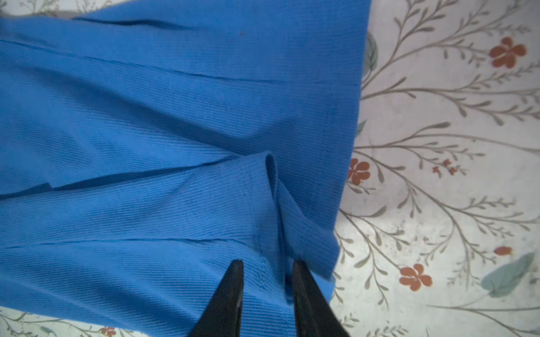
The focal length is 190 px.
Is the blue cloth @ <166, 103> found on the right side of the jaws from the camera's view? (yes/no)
No
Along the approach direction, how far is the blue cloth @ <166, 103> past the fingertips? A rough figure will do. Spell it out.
Six centimetres
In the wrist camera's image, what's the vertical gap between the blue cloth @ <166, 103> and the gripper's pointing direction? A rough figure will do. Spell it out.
Seven centimetres up
